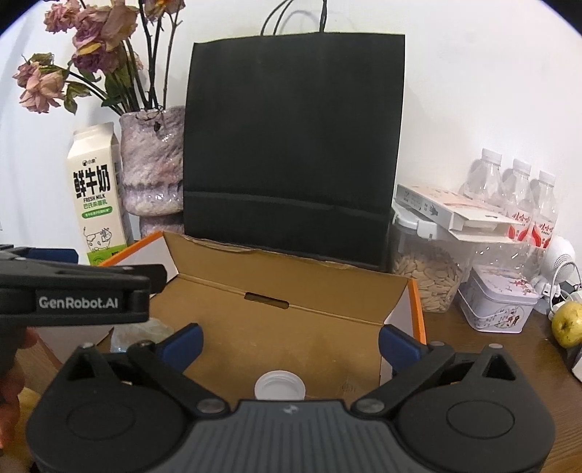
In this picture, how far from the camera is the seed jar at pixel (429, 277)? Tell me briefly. Close to 30.0 cm.
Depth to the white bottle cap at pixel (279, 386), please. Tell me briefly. It's roughly 20.2 cm from the lens.
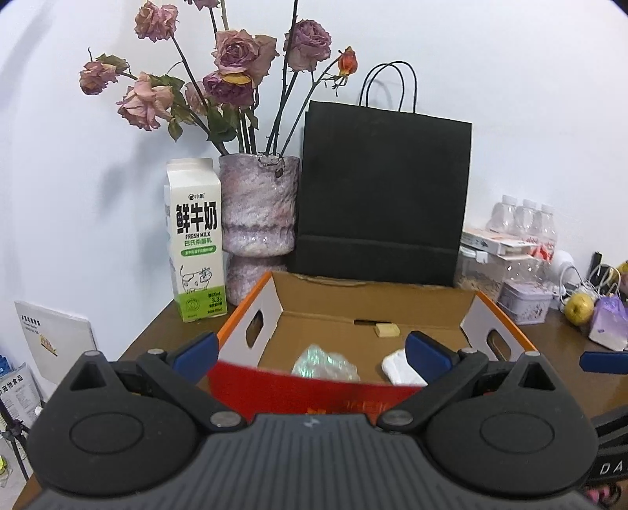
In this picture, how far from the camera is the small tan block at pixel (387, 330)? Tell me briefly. Close to 39.9 cm.
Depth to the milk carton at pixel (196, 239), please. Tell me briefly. It's roughly 37.5 cm from the lens.
